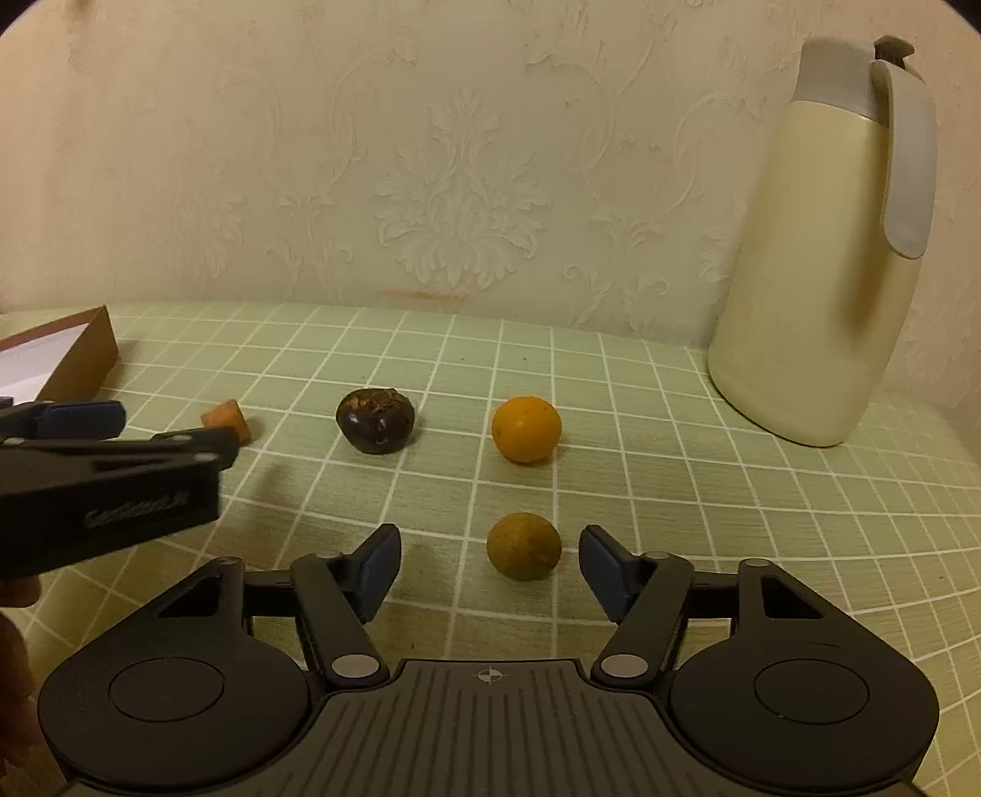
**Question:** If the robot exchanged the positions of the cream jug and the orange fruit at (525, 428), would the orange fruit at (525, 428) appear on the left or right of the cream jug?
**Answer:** right

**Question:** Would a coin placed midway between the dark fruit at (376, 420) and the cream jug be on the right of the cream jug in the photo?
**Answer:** no

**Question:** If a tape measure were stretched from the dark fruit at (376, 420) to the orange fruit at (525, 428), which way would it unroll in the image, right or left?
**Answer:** right

